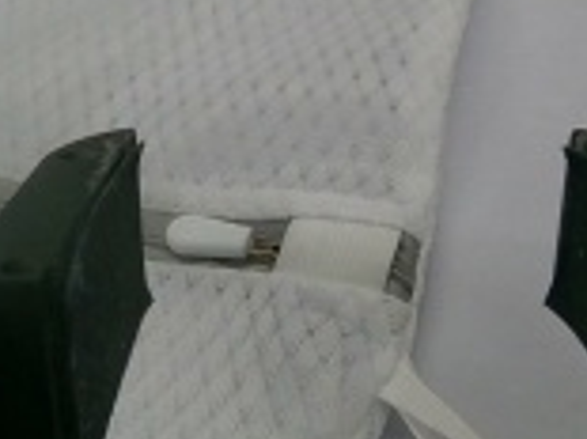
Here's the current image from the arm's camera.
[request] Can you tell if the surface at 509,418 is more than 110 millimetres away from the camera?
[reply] Yes.
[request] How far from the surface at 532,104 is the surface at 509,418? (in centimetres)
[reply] 9.1 centimetres.
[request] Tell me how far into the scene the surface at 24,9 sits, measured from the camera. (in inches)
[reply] 10.8 inches.
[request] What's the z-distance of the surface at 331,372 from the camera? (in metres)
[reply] 0.167 metres.
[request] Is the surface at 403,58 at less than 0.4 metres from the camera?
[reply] Yes.
